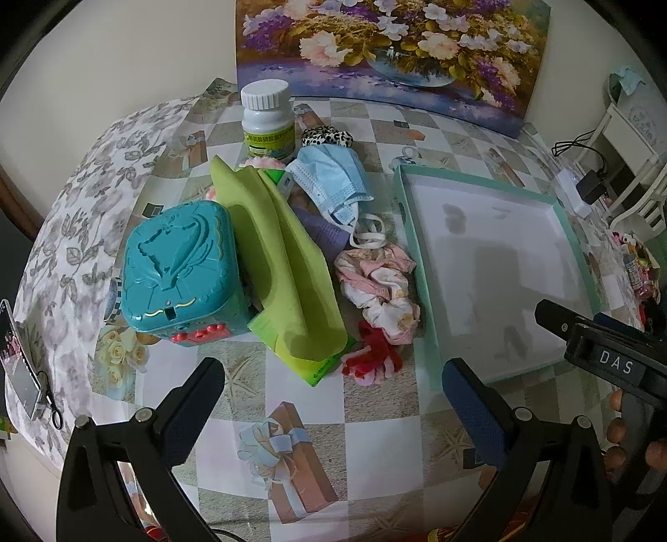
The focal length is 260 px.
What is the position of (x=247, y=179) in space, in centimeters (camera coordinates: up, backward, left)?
(8.5, -18.3, 6.7)

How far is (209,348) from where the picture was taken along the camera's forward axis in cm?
19.4

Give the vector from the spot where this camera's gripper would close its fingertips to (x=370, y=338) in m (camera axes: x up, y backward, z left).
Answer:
(-0.005, -0.059, -0.029)

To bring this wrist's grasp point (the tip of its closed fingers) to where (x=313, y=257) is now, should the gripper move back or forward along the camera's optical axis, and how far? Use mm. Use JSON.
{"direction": "forward", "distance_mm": 50}

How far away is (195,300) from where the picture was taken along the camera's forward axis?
12.2 cm

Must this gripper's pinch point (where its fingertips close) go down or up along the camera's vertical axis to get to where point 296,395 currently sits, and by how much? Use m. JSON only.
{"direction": "down", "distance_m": 0.050}

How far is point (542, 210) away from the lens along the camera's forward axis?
0.296 m

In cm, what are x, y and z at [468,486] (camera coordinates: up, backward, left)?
(-17.7, -15.0, -12.0)

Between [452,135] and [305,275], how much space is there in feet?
1.232

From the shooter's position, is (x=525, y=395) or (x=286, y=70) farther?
(x=286, y=70)

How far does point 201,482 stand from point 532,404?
32.3 cm

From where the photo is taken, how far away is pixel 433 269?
236 millimetres

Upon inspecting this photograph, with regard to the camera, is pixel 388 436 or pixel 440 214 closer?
pixel 388 436

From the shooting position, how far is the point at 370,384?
180mm

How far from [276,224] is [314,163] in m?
0.083

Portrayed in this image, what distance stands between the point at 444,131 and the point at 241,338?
435mm

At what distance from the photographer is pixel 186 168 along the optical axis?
27.5 cm

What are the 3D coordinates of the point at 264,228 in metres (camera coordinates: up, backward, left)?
(0.039, -0.165, 0.046)

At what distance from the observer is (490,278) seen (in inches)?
9.33

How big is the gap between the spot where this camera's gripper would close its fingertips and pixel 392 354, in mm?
71

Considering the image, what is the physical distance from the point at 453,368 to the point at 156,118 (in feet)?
1.997

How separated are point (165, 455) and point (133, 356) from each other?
7.12 inches

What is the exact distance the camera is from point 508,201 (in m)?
0.291

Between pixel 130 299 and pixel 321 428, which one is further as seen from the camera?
pixel 321 428

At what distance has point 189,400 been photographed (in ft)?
0.236

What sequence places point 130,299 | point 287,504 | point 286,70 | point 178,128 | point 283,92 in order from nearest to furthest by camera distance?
point 130,299
point 287,504
point 283,92
point 178,128
point 286,70

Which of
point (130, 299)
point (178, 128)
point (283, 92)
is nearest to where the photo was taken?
point (130, 299)
